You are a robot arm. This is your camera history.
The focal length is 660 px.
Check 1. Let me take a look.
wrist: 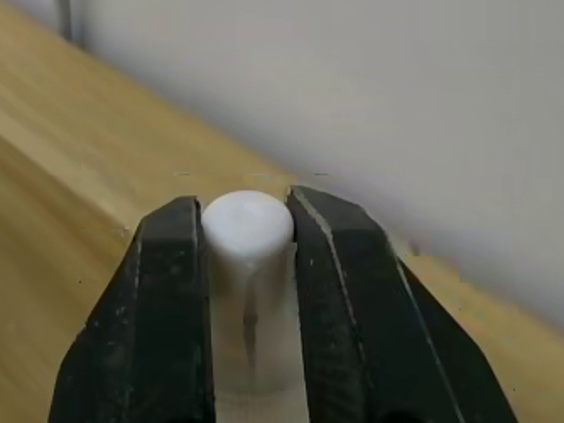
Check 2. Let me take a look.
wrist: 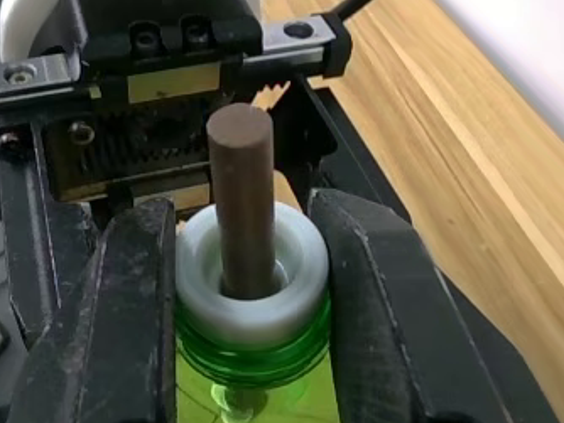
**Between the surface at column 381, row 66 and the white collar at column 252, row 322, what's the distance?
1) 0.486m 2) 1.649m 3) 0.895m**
1) 0.486m

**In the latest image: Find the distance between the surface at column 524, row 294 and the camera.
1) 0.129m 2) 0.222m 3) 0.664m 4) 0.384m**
4) 0.384m

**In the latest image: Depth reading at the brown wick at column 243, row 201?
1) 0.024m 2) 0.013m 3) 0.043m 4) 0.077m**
4) 0.077m

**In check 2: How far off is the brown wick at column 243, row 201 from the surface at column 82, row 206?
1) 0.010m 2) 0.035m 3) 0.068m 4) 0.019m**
3) 0.068m

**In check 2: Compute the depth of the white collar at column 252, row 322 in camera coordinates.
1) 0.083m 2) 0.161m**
1) 0.083m

